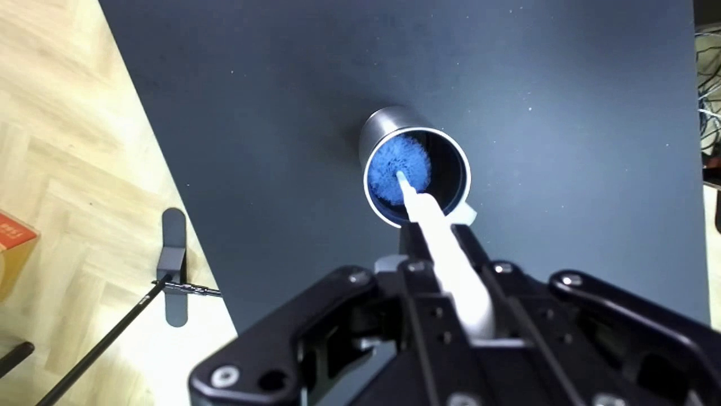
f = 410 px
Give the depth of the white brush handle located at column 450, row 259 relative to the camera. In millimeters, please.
Approximately 138 mm.
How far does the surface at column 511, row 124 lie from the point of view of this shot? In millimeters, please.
Approximately 540 mm.
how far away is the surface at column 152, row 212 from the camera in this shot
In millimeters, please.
Approximately 1328 mm.
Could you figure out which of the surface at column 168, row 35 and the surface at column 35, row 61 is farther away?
The surface at column 35, row 61.
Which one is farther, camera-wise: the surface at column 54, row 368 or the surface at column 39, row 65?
The surface at column 54, row 368.
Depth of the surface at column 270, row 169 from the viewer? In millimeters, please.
Approximately 559 mm.
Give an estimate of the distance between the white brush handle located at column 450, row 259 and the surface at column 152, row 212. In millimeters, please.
Approximately 1382 mm.
